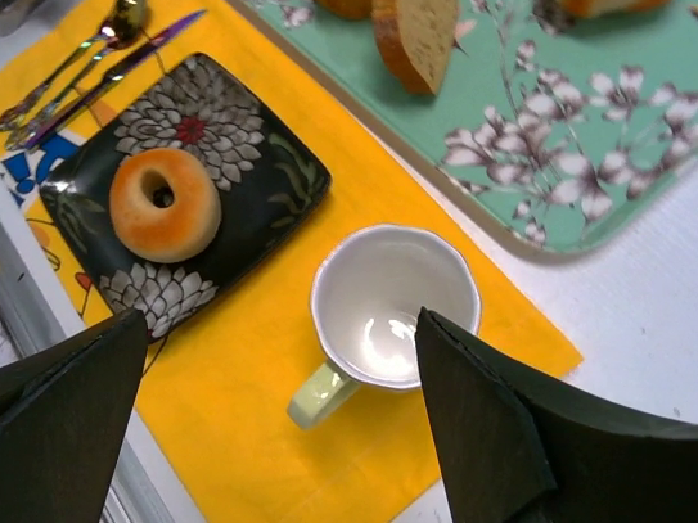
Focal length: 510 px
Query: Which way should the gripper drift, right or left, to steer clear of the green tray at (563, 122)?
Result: left
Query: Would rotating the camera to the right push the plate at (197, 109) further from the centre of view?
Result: yes
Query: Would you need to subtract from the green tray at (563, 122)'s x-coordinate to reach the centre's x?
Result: yes
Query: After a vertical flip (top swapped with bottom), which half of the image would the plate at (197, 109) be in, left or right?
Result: left
